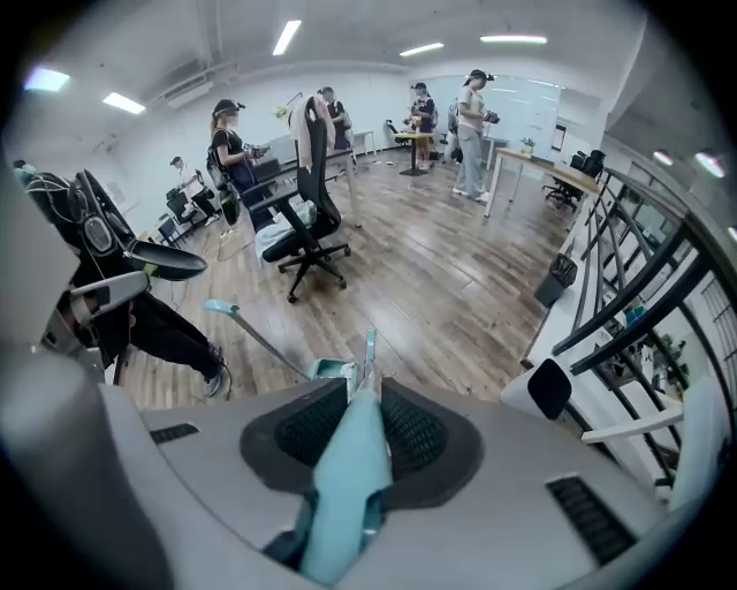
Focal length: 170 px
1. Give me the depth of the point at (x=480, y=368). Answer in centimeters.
Approximately 80 cm
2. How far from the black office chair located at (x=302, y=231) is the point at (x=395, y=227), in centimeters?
Approximately 110 cm
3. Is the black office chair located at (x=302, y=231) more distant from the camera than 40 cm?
Yes
